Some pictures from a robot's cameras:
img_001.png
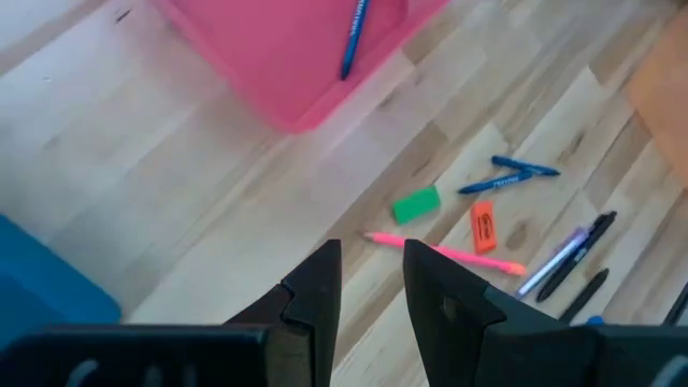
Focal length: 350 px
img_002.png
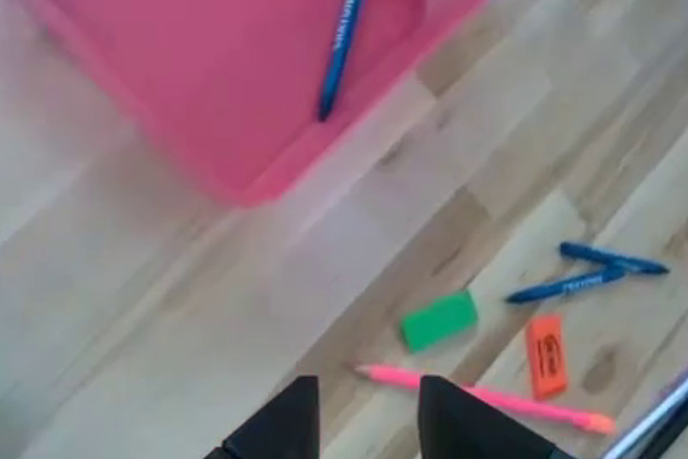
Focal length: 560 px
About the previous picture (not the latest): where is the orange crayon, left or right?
right
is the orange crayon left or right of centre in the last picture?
right
